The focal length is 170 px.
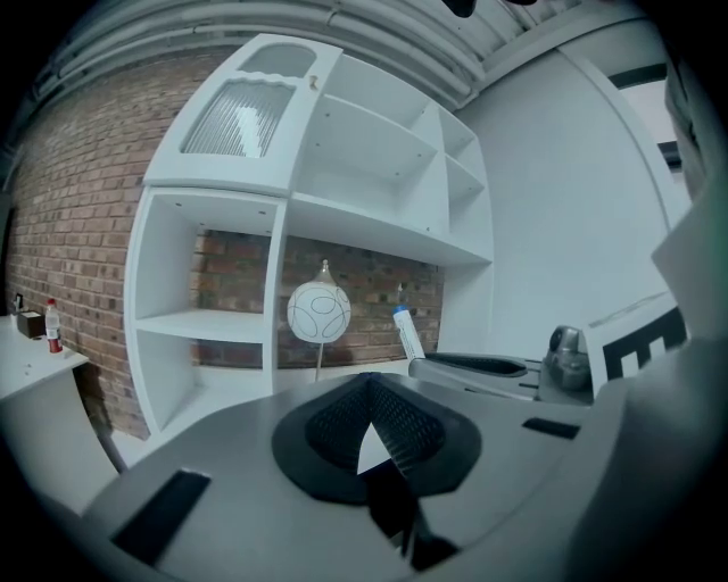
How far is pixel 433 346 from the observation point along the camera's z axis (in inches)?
33.16

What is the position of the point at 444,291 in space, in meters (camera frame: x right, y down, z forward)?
(0.369, 0.019, 0.769)

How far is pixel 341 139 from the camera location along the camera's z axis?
44.1 centimetres

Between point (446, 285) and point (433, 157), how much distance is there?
535 mm

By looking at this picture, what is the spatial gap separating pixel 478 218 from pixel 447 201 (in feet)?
0.871

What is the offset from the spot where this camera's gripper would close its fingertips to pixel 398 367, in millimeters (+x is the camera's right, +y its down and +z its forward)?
(126, 273, 547)

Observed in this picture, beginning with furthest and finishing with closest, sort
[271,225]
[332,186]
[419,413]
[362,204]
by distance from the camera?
[362,204] → [332,186] → [271,225] → [419,413]

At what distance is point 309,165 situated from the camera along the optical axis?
1.663 feet

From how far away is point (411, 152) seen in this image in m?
0.476

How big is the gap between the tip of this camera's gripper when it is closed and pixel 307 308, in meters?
0.217

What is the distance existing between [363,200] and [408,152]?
0.230 metres

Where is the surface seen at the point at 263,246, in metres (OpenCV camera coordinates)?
(-0.340, -0.138, 0.516)

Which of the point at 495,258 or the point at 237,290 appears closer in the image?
the point at 237,290

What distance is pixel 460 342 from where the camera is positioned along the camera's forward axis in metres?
0.661

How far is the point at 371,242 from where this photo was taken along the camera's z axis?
522 millimetres

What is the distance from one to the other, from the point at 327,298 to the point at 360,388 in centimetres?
23.2

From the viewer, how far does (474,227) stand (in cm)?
61.9

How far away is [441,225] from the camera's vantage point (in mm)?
451

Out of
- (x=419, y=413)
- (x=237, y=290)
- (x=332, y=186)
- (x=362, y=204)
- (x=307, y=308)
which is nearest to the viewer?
(x=419, y=413)

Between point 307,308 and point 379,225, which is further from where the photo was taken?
point 379,225

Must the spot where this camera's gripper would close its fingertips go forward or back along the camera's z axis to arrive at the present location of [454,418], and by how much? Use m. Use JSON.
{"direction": "back", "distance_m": 0.058}

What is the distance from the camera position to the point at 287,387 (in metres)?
0.469

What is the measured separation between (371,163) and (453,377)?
684mm

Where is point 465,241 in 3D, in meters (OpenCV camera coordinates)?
(0.424, -0.196, 0.658)

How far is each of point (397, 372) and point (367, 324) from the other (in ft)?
0.756

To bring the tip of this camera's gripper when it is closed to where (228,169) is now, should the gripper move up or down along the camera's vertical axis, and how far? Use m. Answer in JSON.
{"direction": "up", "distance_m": 0.253}

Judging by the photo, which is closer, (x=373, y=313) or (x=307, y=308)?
(x=307, y=308)
